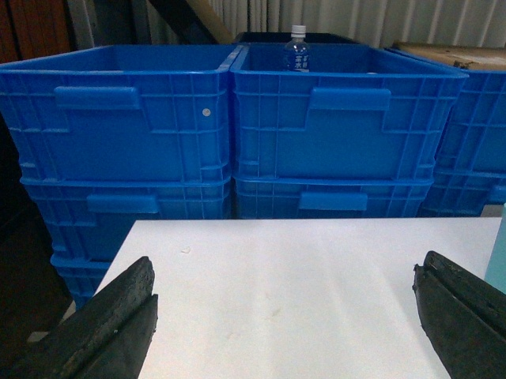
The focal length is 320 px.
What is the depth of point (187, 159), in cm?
45.8
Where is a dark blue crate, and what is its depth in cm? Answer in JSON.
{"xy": [461, 193], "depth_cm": 54.7}
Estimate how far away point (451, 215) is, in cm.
56.6
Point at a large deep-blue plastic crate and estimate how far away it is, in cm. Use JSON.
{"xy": [364, 116], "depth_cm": 44.7}
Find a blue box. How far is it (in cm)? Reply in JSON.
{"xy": [281, 197], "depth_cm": 51.4}
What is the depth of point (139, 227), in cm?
47.9
